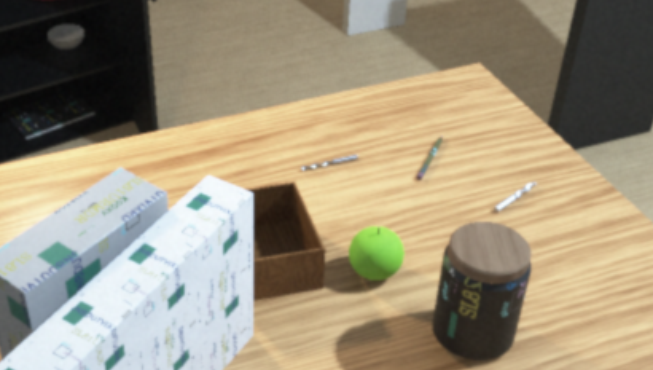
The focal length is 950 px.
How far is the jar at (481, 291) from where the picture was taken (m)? Roughly 0.930 m from the viewpoint.
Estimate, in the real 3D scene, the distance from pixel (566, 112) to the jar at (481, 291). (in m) I get 1.929 m.
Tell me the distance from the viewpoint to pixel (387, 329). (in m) Depth: 1.024 m.
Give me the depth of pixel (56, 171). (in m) Depth: 1.212 m.
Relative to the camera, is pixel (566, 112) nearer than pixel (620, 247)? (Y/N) N.
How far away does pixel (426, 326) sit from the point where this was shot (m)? Pixel (426, 326) sits about 1.031 m away.
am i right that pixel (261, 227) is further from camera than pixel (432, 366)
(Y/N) Y.
